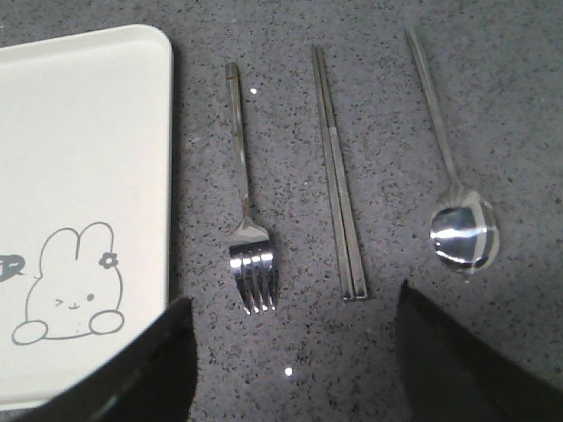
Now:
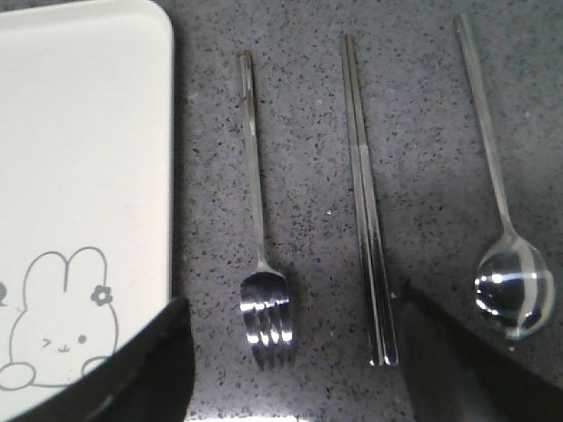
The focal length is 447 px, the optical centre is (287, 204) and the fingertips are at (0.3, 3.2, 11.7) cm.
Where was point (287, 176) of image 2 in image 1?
[269, 157]
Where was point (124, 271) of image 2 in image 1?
[128, 239]
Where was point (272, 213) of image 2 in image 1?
[257, 187]
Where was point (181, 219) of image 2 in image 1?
[178, 196]
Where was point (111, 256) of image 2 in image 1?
[117, 228]
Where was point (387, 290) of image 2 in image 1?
[356, 240]
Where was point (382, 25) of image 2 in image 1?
[346, 38]
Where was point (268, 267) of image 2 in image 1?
[254, 230]
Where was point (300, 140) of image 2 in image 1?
[280, 128]
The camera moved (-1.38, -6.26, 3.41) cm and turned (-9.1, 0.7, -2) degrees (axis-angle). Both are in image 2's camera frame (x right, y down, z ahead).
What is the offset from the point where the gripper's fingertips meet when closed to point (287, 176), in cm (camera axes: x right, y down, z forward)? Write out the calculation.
Match in image 1: (269, 157)
Lens distortion: small
With the camera's turn undone = (269, 157) rotated by (9.1, -0.7, 2) degrees = (266, 83)
Parallax in y = 83 - 176 = -93 px
Pixels from centre = 83 - 204 = -121 px
Depth = (focal length * move down - pixels from centre * move ahead) / parallax = (447 * (-6.26) - (-121) * 3.41) / (-93) = (-2798.22 - (-412.61)) / (-93) = -2385.61 / (-93) = 25.7 cm
Right of the camera = (x - centre x) * depth / focal length = (287 - 287) * 25.7 / 447 = 0.0 cm
Down from the camera = (y - centre y) * depth / focal length = (176 - 204) * 25.7 / 447 = -1.6 cm
From the fingertips = (right, down, depth) - fingertips = (0.0, -1.6, 25.7) - (0.3, 3.2, 11.7) = (-0.3, -4.8, 14.0) cm
Between the fingers? no
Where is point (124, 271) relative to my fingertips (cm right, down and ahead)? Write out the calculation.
Match in image 1: (128, 239)
Lens distortion: small
With the camera's turn undone = (128, 239) rotated by (9.1, -0.7, 2) degrees = (122, 162)
Parallax in y = 162 - 271 = -109 px
Pixels from centre = 162 - 204 = -42 px
Depth = (focal length * move down - pixels from centre * move ahead) / parallax = (447 * (-6.26) - (-42) * 3.41) / (-109) = (-2798.22 - (-143.22)) / (-109) = -2655 / (-109) = 24.4 cm
Right of the camera = (x - centre x) * depth / focal length = (124 - 287) * 24.4 / 447 = -8.9 cm
Down from the camera = (y - centre y) * depth / focal length = (271 - 204) * 24.4 / 447 = 3.7 cm
From the fingertips = (right, down, depth) - fingertips = (-8.9, 3.7, 24.4) - (0.3, 3.2, 11.7) = (-9.2, 0.5, 12.7) cm
Between the fingers? no
